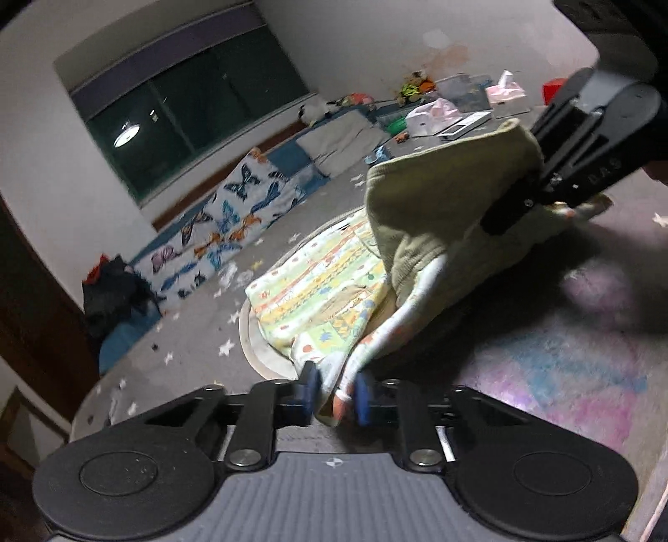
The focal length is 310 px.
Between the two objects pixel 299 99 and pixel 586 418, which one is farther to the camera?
pixel 299 99

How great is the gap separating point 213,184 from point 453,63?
6.448ft

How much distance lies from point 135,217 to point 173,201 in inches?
20.98

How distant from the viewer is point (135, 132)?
2037 millimetres

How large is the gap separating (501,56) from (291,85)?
2.19m

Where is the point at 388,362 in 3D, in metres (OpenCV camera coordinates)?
(0.037, 0.050, 0.215)

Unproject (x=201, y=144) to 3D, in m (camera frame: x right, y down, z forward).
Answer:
(-1.241, -1.365, 2.430)

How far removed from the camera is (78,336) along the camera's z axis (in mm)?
1623

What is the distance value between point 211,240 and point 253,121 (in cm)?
159.8

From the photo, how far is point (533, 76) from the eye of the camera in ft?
3.99

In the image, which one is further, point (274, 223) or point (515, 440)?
point (274, 223)

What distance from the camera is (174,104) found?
7.091 ft

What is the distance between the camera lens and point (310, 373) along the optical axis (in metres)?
0.12

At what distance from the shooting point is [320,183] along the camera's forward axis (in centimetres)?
204.9

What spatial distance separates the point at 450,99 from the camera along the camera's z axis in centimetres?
157.3

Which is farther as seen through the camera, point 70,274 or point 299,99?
point 299,99

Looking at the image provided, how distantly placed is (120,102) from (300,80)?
1871 mm

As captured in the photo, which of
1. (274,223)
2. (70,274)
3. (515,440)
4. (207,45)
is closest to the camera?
(515,440)

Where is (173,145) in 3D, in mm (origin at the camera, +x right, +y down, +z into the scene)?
(-1465, -1330, 2283)

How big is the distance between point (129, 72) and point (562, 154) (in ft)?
10.58

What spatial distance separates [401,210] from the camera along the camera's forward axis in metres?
0.16

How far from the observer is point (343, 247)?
1.303 ft

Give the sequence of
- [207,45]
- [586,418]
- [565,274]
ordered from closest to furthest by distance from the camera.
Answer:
1. [586,418]
2. [565,274]
3. [207,45]
